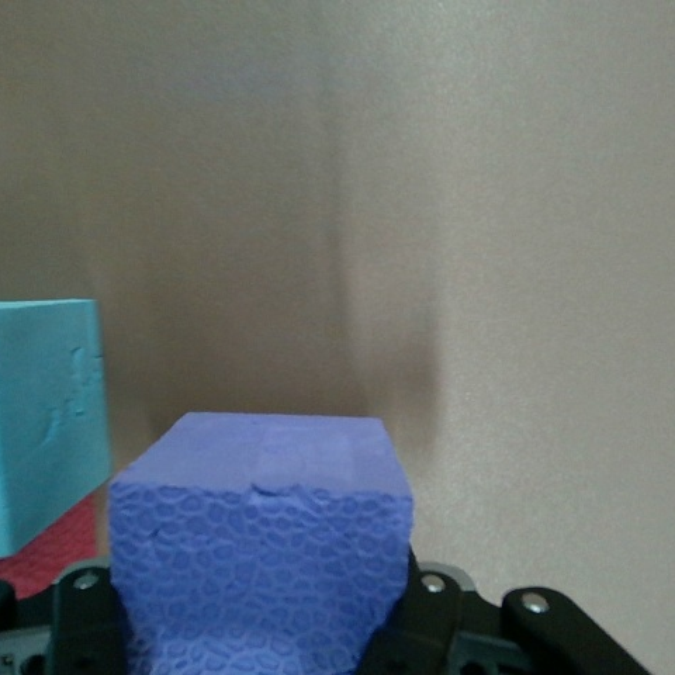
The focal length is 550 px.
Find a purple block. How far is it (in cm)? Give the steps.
Location: (260, 526)
Endpoints: (111, 544), (408, 544)
Size in the image = 408 - 111 = 297 px
Actual size ~ 5.7 cm
Distance = focal length * actual size / size in the image = 550 * 5.7 / 297 = 10.6 cm
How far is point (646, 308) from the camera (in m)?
0.169
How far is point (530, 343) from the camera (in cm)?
17.3
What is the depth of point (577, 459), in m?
0.176
